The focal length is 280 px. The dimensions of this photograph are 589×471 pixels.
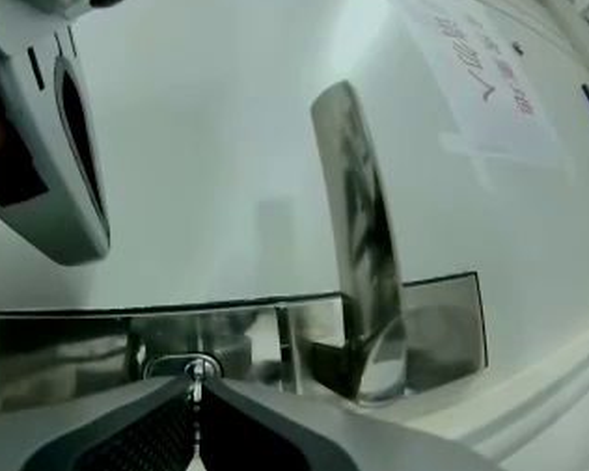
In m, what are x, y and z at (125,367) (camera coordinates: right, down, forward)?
(-0.082, 0.069, 0.116)

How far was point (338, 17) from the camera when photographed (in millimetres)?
250

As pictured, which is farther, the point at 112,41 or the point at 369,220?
the point at 112,41

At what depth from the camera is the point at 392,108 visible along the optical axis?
22.7 centimetres

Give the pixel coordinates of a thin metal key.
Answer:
[198, 393]

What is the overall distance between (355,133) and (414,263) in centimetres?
11.2

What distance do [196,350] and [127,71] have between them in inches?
7.87

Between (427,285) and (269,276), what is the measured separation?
0.353 feet

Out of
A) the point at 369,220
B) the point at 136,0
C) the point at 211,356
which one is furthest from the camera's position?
the point at 136,0

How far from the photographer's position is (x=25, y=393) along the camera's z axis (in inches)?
3.67

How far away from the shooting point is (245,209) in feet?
0.539

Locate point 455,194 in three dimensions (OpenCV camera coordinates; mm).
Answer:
(129, -32, 222)

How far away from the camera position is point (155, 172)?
0.503 feet

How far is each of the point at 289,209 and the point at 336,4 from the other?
0.247 m

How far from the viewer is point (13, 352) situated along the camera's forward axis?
97mm

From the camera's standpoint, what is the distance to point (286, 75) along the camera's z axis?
8.04 inches

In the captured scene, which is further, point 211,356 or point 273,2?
point 273,2

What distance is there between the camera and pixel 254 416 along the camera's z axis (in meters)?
0.076
